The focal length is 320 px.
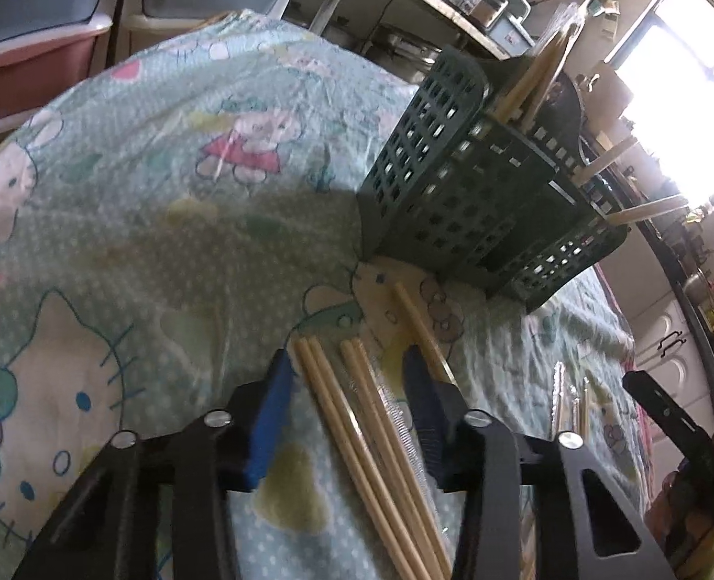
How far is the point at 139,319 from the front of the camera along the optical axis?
0.335ft

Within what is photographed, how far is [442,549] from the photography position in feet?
0.34

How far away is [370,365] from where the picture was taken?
14.3 centimetres

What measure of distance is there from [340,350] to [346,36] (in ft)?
3.34

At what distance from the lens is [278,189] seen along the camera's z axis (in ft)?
0.59

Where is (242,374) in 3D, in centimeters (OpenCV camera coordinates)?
(-4.3, 3.2, 11.4)

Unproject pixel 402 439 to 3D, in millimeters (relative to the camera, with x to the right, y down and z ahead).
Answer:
(21, 66, 131)

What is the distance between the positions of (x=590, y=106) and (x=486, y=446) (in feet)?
6.80

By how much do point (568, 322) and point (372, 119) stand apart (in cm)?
29.1

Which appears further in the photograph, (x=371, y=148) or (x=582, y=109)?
(x=371, y=148)

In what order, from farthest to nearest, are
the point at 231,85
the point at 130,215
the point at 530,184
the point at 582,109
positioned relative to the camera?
the point at 231,85
the point at 582,109
the point at 530,184
the point at 130,215

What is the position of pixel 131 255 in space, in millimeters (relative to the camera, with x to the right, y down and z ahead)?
(-96, -14, 113)

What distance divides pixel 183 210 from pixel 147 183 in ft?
0.09

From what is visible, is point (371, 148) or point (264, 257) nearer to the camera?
point (264, 257)

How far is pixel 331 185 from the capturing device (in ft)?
0.67

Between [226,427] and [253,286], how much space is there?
7.5 cm

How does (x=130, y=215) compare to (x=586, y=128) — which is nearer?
(x=130, y=215)

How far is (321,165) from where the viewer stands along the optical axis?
0.21 m

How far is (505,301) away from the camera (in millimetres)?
236

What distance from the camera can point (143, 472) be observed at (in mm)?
57

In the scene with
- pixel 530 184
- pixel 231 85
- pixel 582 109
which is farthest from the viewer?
pixel 231 85

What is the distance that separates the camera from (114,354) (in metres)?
0.09

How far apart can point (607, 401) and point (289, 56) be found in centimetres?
55.0
